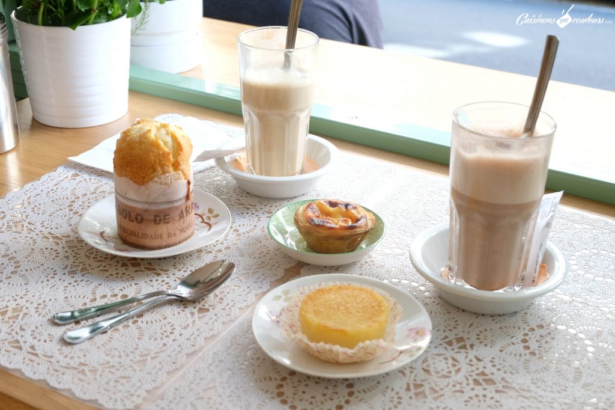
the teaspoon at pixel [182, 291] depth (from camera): 80.3 centimetres
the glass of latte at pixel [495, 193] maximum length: 14.2 centimetres
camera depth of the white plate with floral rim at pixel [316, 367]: 71.5 centimetres
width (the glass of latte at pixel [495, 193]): 6.9 centimetres
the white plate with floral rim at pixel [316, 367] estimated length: 13.0 centimetres
